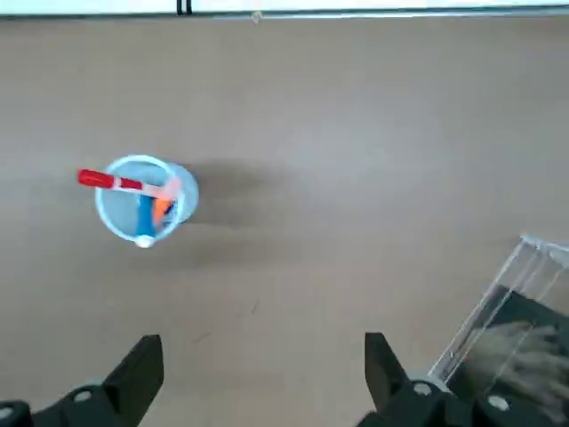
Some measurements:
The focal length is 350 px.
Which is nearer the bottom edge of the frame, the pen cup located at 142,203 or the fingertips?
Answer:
the fingertips
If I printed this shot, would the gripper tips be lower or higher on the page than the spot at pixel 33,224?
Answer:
lower
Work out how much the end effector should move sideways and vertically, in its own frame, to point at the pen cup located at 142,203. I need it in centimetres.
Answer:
15.2cm left, 4.1cm up
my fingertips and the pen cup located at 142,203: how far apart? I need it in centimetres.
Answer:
about 28.2cm
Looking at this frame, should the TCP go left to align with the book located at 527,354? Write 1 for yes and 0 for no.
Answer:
0
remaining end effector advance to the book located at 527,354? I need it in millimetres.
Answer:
about 234mm
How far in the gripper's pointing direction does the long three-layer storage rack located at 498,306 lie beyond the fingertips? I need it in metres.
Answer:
about 0.300m
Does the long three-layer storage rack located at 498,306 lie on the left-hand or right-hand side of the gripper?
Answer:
right
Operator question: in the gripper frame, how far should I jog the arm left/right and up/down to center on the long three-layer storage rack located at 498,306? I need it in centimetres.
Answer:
29.7cm right, 10.5cm down
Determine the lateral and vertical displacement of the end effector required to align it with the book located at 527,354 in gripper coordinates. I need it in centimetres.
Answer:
29.3cm right, 13.8cm down
